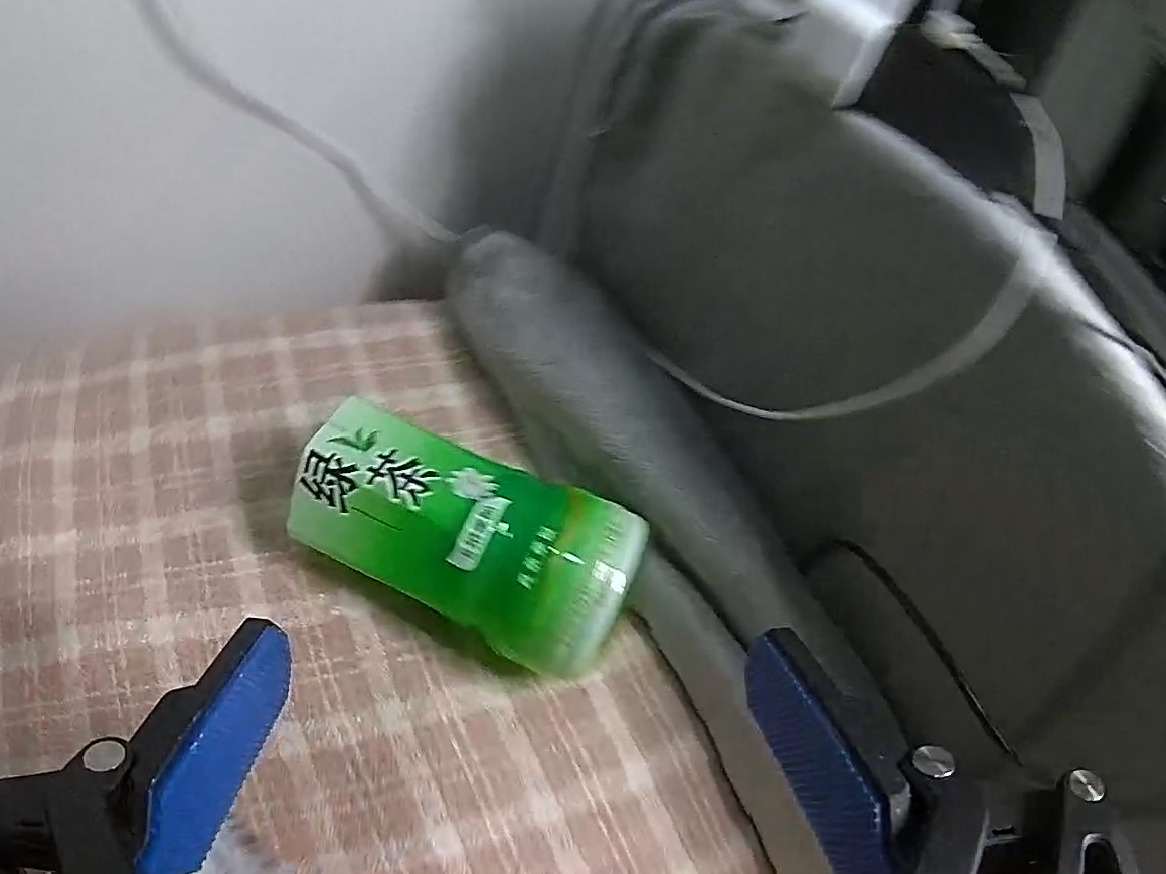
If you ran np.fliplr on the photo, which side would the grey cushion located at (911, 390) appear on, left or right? left
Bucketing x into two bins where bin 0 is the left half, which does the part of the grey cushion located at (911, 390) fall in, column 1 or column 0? column 1
